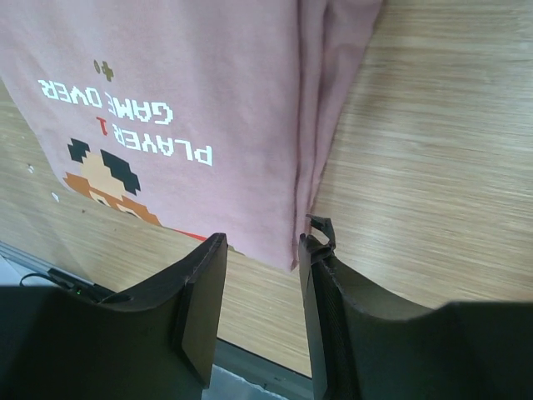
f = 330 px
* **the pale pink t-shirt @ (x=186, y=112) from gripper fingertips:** 8.1 cm
